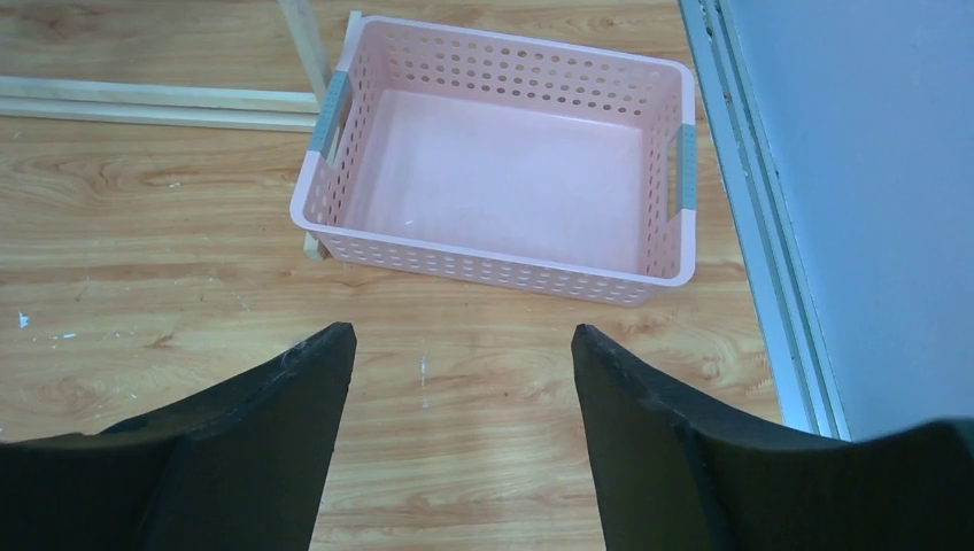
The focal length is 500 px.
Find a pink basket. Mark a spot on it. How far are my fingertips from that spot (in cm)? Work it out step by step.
Where the fingertips would meet: pixel (462, 337), depth ≈ 14.9 cm
Pink basket: pixel (492, 183), depth ≈ 46.4 cm
Forward = object depth - fingertip depth = 46.4 - 14.9 = 31.5 cm
Right of the fingertips ≈ 1.5 cm
Down from the fingertips ≈ -10.4 cm
Straight-line distance = √(forward² + right² + down²) = √(31.5² + 1.5² + (-10.4)²) = 33.2 cm
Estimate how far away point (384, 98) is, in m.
0.492
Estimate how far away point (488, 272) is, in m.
0.396
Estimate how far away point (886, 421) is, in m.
0.406
